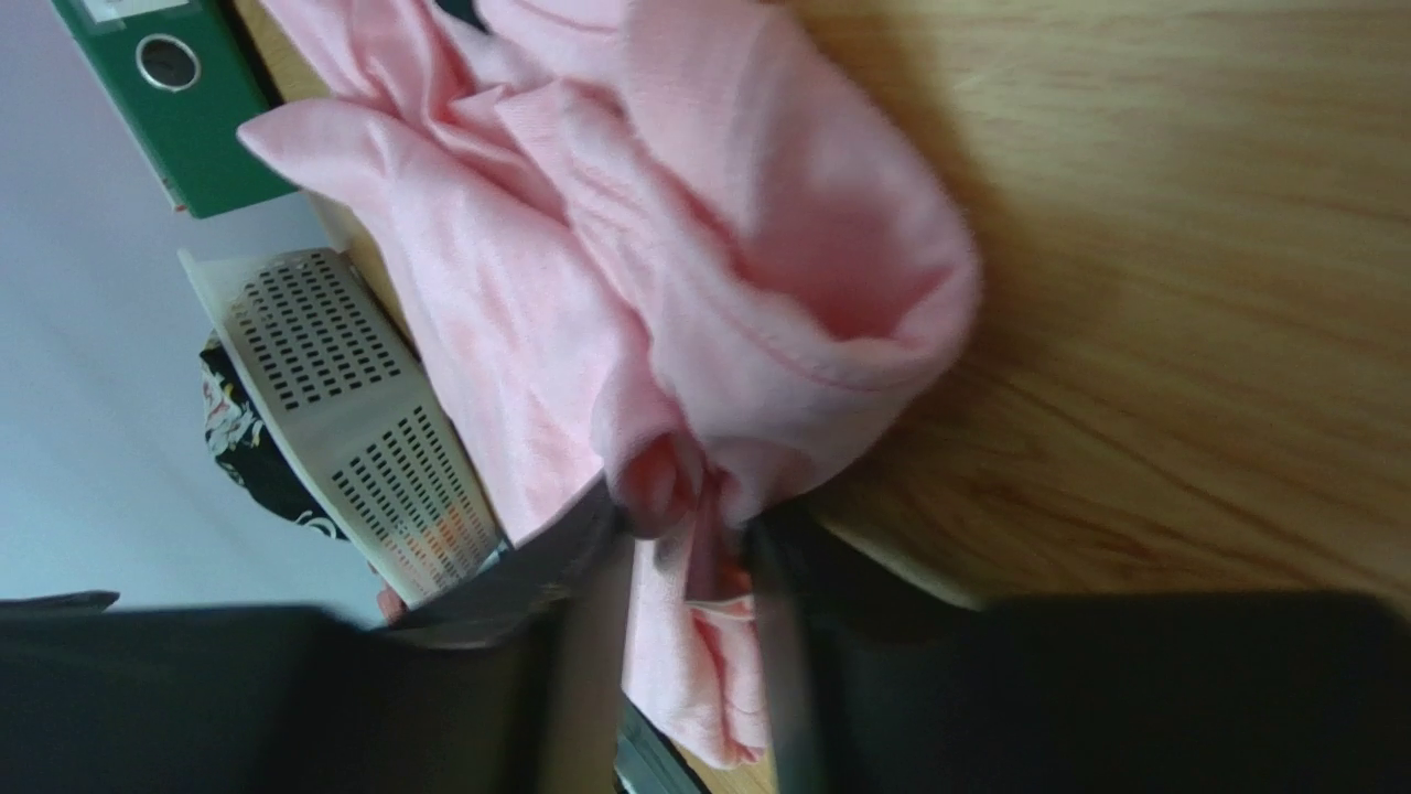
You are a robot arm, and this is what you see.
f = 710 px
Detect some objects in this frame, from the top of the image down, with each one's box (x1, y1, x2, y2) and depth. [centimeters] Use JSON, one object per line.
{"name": "green binder", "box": [53, 0, 294, 218], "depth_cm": 41.1}
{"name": "white plastic basket", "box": [182, 249, 499, 605], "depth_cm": 48.8}
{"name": "black patterned cloth", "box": [200, 334, 347, 540], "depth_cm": 45.8}

